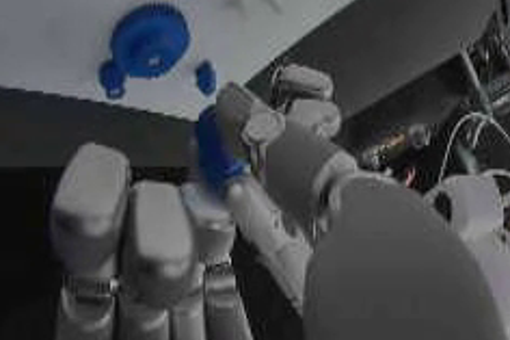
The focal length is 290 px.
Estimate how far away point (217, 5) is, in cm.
20.7
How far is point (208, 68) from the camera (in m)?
0.265
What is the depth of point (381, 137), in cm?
143.9
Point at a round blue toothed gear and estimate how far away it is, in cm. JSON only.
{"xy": [150, 37], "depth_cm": 18.6}
